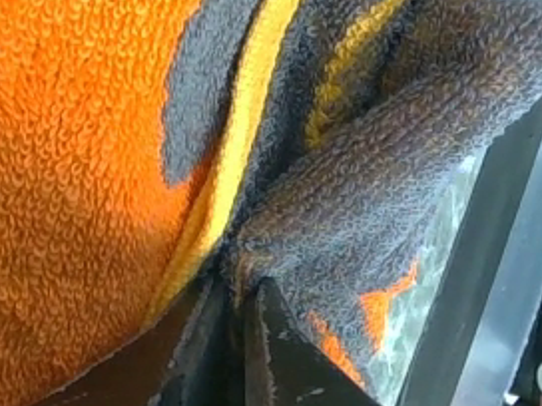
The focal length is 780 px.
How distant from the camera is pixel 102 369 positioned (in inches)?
3.74

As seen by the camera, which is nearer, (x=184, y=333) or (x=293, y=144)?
(x=184, y=333)

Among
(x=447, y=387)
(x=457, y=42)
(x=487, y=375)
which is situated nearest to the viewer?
(x=457, y=42)

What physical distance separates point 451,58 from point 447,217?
0.199 m

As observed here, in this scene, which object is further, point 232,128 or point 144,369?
point 232,128

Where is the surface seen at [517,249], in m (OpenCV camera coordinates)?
(0.165, 0.031, 0.524)

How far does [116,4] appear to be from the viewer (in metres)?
0.098

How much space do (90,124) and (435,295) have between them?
28.0 centimetres

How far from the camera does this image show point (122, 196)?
0.363 feet

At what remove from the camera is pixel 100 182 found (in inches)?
4.17

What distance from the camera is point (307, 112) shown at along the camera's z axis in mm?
140

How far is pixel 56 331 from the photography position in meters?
0.109

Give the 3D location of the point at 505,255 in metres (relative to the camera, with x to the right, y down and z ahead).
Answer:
(0.144, 0.032, 0.482)

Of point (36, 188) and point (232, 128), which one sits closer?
point (36, 188)

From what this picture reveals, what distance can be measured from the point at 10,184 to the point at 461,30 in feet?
0.269

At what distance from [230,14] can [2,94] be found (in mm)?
42

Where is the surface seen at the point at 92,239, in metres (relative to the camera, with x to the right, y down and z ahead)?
(-0.025, 0.005, 0.109)

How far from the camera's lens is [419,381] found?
1.247ft

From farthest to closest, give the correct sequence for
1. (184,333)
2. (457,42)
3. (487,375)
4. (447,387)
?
(487,375) → (447,387) → (457,42) → (184,333)

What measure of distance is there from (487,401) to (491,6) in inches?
22.69

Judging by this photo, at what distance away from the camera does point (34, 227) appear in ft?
0.325

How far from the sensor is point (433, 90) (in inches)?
5.32
